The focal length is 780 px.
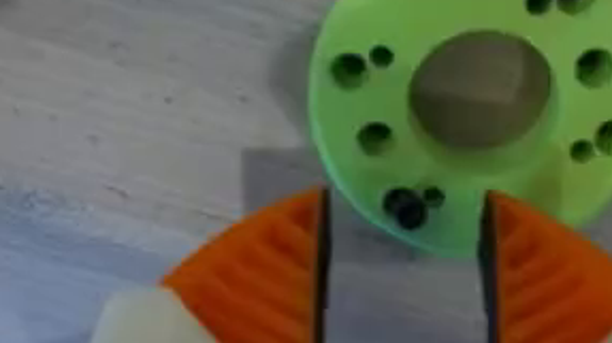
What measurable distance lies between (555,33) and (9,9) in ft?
0.477

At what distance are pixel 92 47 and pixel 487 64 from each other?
108mm

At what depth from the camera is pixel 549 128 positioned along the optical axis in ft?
0.643

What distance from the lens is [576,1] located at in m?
0.186

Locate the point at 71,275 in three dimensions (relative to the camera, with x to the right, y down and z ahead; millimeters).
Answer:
(-72, 33, 252)

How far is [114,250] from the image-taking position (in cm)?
24.7

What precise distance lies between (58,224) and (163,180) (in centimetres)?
3.7

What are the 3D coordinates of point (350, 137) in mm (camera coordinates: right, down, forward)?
(12, -9, 202)

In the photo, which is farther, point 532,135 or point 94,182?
point 94,182

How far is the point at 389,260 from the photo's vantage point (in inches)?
9.24

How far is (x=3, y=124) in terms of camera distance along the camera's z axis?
23.6 centimetres

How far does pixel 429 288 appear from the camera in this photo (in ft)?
0.776

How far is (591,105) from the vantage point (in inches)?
7.46

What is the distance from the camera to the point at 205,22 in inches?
8.52

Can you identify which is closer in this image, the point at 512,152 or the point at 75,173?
the point at 512,152

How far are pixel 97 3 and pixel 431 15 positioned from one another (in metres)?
0.092

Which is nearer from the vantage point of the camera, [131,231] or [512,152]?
[512,152]

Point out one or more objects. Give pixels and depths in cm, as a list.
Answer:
- bright green disc [487, 79]: 20.6 cm
